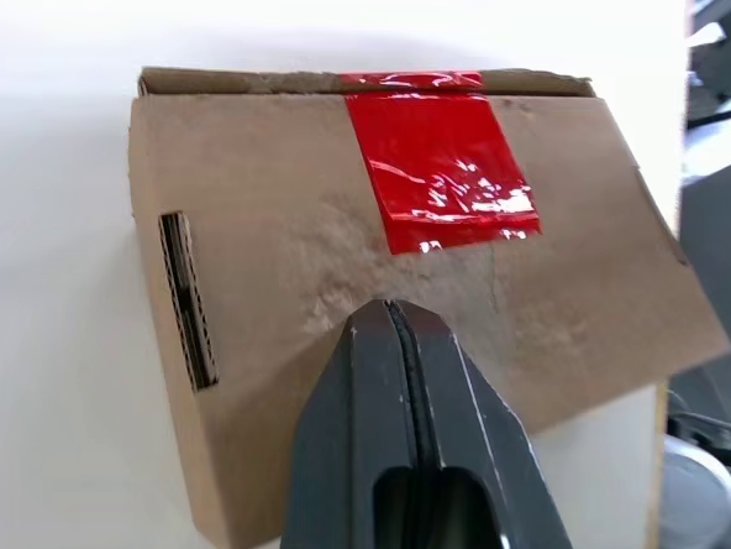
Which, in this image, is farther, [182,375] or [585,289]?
[585,289]

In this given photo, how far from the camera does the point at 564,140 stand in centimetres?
14.1

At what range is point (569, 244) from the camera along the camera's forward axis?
0.127 metres

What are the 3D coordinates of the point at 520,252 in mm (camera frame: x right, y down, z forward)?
(38, -5, 120)

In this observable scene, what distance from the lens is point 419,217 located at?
11.3 cm

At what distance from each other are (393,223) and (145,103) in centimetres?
5.7

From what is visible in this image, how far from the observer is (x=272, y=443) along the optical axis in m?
0.084

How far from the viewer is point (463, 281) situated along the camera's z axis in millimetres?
112

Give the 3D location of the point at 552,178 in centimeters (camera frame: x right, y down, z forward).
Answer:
(5.1, -2.6, 13.3)

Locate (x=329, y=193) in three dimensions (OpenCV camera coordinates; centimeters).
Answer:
(-0.8, -1.8, 10.6)

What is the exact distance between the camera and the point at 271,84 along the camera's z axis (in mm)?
113

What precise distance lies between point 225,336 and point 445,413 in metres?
0.044

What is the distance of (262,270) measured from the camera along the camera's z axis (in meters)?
0.094

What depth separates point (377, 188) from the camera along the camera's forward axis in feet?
0.366

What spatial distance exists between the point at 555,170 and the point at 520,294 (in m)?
0.042

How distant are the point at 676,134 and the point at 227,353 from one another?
27.5 centimetres

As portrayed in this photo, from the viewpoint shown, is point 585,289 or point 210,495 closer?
point 210,495

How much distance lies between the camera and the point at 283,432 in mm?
86

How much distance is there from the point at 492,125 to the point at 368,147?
0.039 meters

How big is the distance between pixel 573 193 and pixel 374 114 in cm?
6.0

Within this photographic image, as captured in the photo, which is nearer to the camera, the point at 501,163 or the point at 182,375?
the point at 182,375
